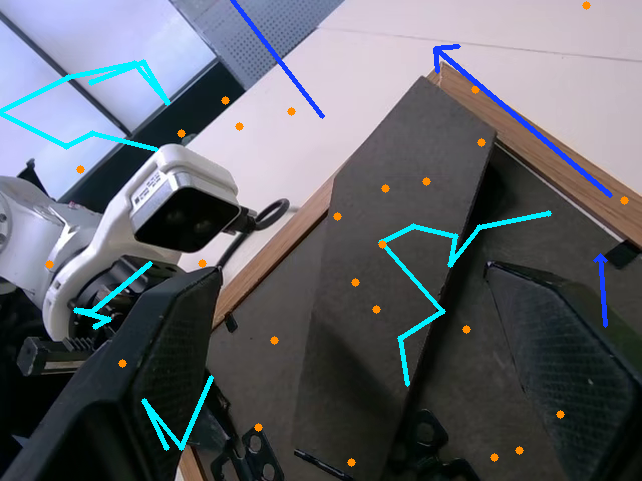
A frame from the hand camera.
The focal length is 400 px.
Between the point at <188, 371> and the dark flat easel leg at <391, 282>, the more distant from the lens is the dark flat easel leg at <391, 282>.
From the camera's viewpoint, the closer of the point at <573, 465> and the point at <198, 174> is the point at <573, 465>.
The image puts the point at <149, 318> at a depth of 6.9 centimeters.
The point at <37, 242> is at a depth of 22.1 centimeters.
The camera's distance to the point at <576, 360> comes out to 6.8 centimeters.
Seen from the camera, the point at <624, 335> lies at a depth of 6.4 centimeters.
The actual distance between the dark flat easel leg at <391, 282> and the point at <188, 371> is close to 7.5 centimeters.
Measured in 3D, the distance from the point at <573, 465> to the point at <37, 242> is 25.6 centimeters.
